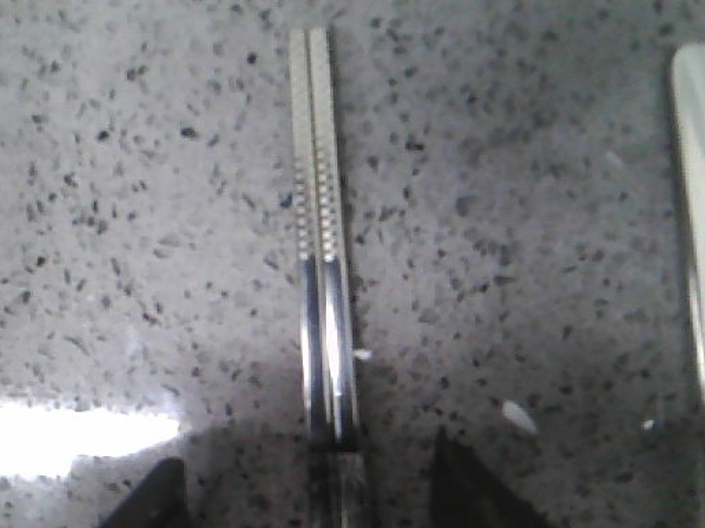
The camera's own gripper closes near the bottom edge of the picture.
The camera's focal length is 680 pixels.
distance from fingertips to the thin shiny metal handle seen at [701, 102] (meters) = 0.096
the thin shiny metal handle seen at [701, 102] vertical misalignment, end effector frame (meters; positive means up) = 0.064
